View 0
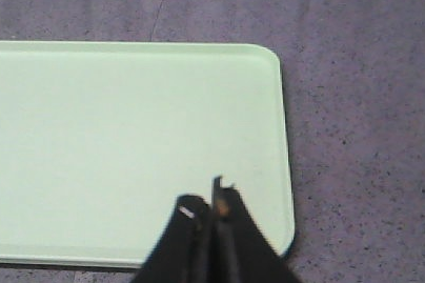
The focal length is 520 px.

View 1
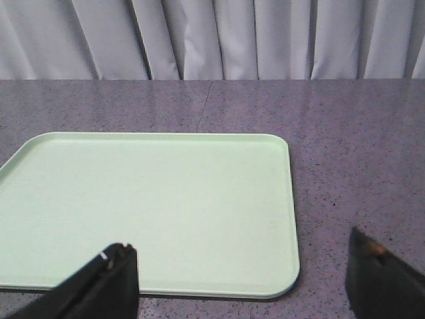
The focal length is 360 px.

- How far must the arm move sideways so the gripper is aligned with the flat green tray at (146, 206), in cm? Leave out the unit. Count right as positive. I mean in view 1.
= -10
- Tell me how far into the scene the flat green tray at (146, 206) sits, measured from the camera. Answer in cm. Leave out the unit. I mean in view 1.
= 42
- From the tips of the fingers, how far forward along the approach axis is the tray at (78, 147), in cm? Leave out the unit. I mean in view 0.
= 28
